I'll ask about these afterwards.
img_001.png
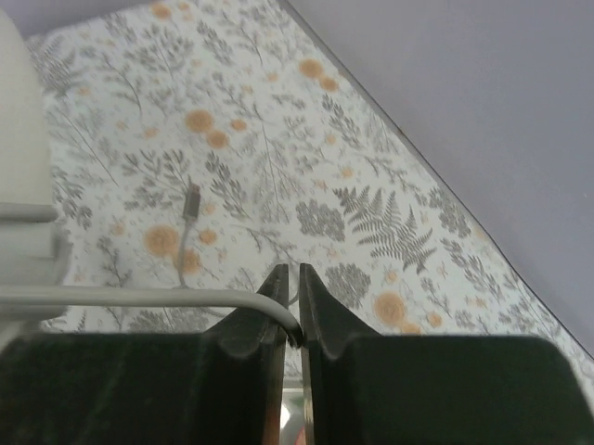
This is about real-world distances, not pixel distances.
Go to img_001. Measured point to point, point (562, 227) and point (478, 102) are 7 inches apart.
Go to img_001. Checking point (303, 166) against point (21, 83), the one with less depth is point (21, 83).
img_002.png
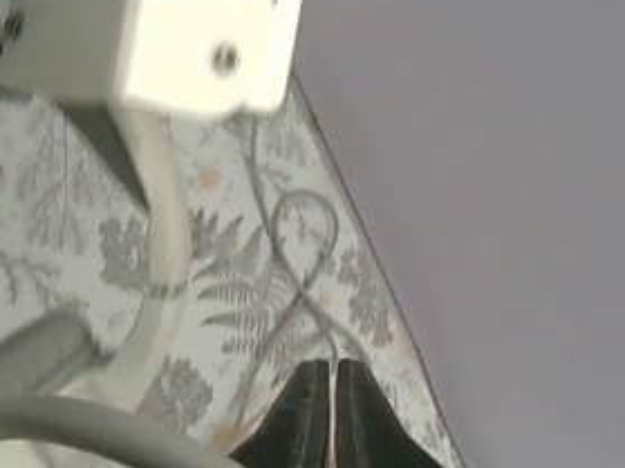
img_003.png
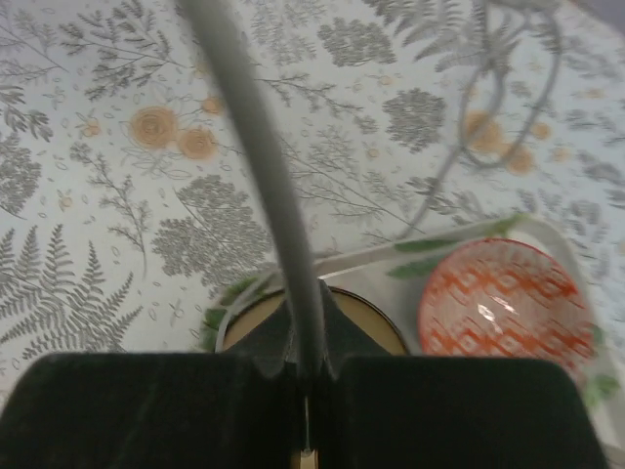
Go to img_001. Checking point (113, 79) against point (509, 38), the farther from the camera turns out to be point (113, 79).
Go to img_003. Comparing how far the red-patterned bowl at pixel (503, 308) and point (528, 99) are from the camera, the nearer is the red-patterned bowl at pixel (503, 308).
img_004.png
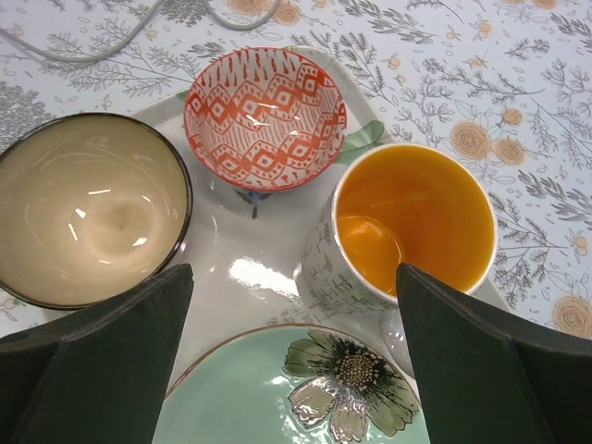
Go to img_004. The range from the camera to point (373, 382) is 10 inches.
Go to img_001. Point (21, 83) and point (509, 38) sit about 18 inches from each other.
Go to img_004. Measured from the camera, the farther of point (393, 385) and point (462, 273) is point (393, 385).
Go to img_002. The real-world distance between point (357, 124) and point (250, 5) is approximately 20 inches.
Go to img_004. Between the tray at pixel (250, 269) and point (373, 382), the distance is 5 inches.
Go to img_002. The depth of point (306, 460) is 4 inches.
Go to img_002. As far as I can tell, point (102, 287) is 22 inches from the camera.
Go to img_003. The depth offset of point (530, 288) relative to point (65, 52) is -2 inches.
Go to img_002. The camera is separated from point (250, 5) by 8 inches.
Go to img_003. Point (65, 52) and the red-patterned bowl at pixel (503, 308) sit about 17 inches from each other.
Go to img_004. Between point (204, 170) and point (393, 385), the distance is 9 inches.
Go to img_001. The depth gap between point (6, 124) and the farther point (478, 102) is 14 inches.
